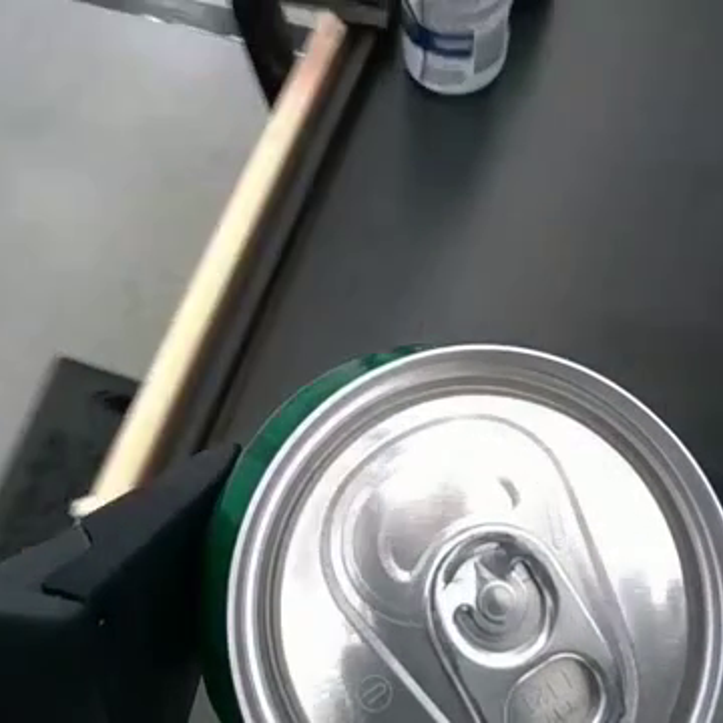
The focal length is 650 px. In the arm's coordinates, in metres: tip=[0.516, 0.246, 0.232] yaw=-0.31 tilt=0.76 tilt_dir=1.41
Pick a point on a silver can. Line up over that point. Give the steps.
Silver can: pixel (487, 575)
Spot straight below the gripper: (443, 481)
Gap right in the picture ≈ 0.006 m
Gap up in the picture ≈ -0.019 m
Picture right, in the arm's axes = (cos(yaw), sin(yaw)) = (cos(-0.31), sin(-0.31)) = (0.952, -0.305)
Picture up, in the arm's axes = (-sin(yaw), cos(yaw)) = (0.305, 0.952)
Move = gap right * picture right + gap up * picture up = 0.006 * (0.952, -0.305) + (-0.019) * (0.305, 0.952) = (0.000, -0.020) m
New position = tip + move = (0.516, 0.246) + (0.000, -0.020) = (0.516, 0.226) m
Length of the move = sqrt(0.000^2 + (-0.020)^2) = 0.02000 m
Lined up before moving (within 0.02 m)? 0.02000 >= 0.02, so no
